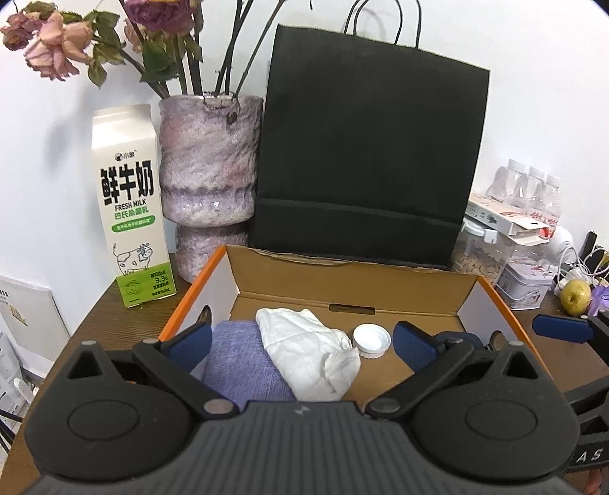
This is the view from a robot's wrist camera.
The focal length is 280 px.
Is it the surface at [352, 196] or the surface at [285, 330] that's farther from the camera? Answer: the surface at [352, 196]
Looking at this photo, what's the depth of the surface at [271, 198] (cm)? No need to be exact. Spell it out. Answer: thirty centimetres
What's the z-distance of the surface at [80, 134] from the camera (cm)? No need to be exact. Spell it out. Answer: thirty-four centimetres
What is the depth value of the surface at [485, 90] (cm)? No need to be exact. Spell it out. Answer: twenty-three centimetres
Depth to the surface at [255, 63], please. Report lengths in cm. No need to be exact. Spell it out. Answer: thirty-two centimetres
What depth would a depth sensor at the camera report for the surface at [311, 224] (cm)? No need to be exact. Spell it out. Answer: thirty-two centimetres
